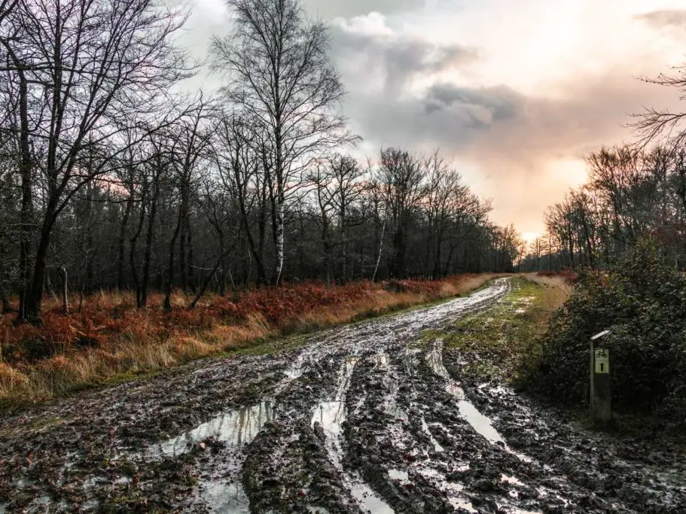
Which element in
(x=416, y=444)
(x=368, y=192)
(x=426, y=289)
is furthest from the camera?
(x=368, y=192)

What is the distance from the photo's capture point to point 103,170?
27.1 ft

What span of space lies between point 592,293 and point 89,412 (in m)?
7.98

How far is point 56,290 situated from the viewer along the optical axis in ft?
106

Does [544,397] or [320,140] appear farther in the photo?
[320,140]

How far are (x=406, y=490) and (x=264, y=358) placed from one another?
18.9ft

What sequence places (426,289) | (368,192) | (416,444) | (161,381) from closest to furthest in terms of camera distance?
(416,444) → (161,381) → (426,289) → (368,192)

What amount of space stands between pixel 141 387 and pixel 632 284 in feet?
26.8

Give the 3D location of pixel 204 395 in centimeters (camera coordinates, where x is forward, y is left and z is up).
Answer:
(610, 201, -201)

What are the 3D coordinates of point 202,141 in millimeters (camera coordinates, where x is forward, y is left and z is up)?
(9090, 3052, 2495)

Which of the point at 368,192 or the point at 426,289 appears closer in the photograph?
the point at 426,289

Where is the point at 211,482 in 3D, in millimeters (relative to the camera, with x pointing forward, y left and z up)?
(3594, 1123, -1934)

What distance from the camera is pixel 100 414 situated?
5419 mm

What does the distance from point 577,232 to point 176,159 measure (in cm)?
5671

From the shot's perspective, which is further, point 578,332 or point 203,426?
point 578,332

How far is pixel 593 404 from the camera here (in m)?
4.93

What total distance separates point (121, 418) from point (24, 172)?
20.3 feet

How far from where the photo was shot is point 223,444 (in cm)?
440

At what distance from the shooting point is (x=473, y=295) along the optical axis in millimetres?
28121

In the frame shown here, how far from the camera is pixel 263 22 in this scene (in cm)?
1805

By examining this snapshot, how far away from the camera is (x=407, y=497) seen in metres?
3.32

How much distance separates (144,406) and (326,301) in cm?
1137

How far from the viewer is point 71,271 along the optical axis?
1143 inches
